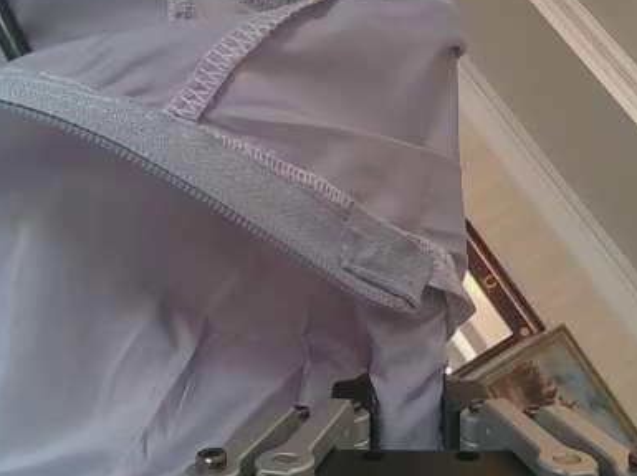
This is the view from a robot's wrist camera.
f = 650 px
<question>Which object lies further away from the lens, the surface at 525,174 or the surface at 548,42?</question>
<answer>the surface at 525,174</answer>
<question>Let me know the depth of the surface at 583,32.</question>
<answer>2.91 meters</answer>
<question>I need to know which is nearer the camera, the surface at 591,48 or the surface at 525,309.</question>
<answer>the surface at 591,48</answer>
<question>Compute the depth of the surface at 551,104 in camera coordinates.</question>
<answer>3.37 meters</answer>
<question>Give me the range from the camera to the surface at 629,166.</question>
<answer>3.00 meters</answer>
<question>How far is the surface at 525,174 from the surface at 525,309?</question>
<answer>0.85 meters</answer>
